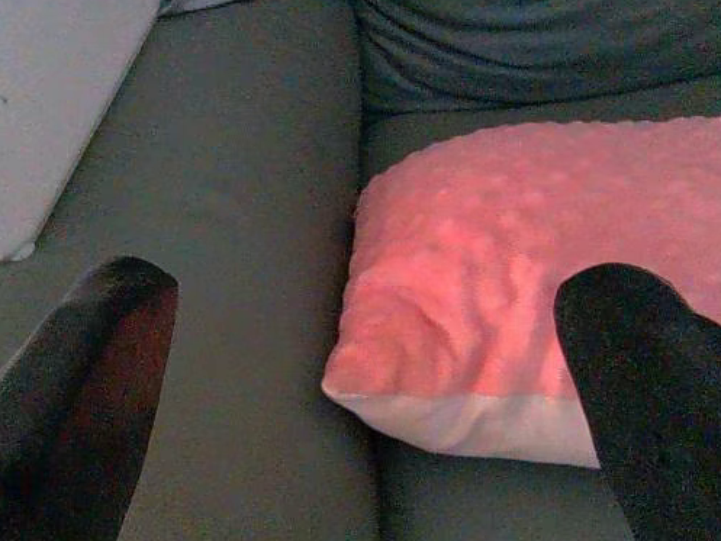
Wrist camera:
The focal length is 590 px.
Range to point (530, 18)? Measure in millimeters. 497 mm
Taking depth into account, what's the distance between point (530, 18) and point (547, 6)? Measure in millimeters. 16 mm
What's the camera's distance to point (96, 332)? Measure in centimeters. 7.1 cm
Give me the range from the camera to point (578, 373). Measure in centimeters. 9.6 cm
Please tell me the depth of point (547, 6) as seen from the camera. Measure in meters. 0.493 m
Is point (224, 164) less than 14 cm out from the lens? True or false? False
